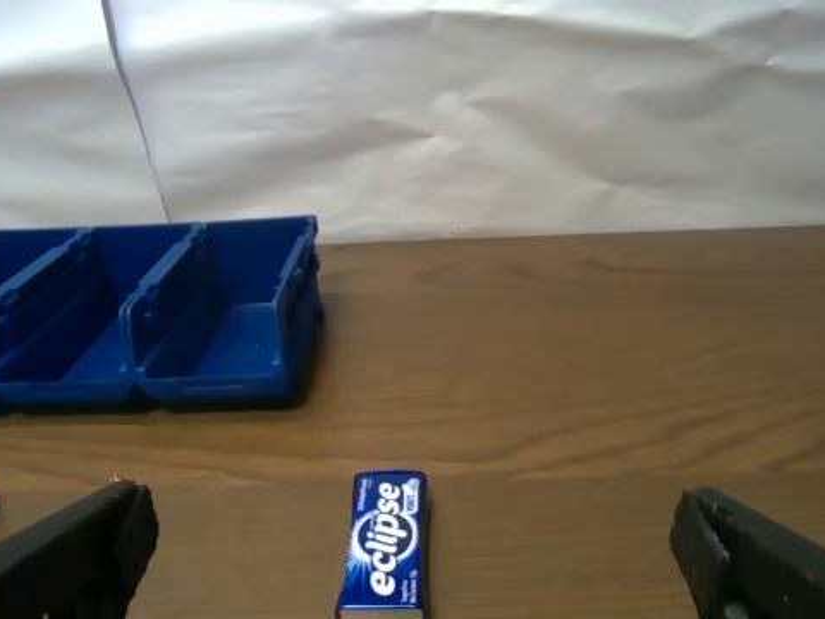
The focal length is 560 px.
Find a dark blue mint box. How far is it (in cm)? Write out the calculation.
Position in the image: (384, 592)
Edges: (349, 544), (427, 544)
Size in the image = 427 − 349 = 78 px
Physical size ≈ 3.6 cm
Distance = focal length × physical size / size in the image = 560 × 3.6 / 78 = 25.8 cm
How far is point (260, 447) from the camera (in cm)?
35.3
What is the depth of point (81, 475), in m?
0.340
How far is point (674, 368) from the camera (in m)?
0.401
